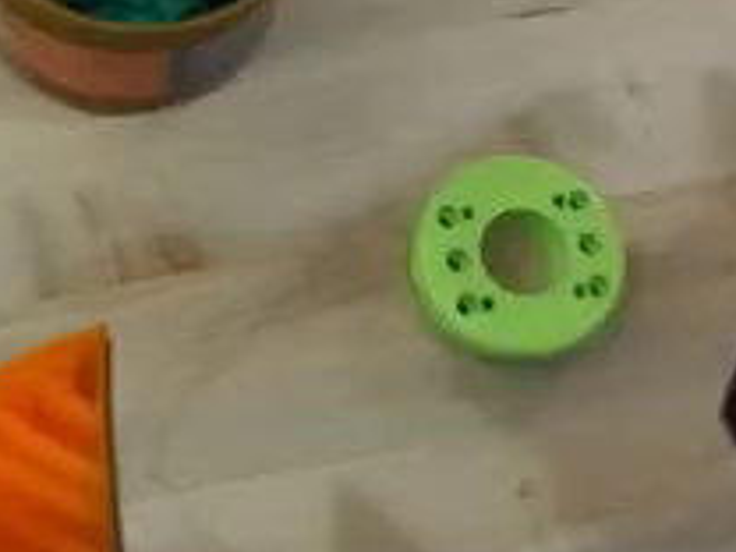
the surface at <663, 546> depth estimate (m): 0.569
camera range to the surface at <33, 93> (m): 0.558
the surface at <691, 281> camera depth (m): 0.609
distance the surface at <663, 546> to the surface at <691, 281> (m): 0.119
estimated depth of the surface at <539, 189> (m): 0.581
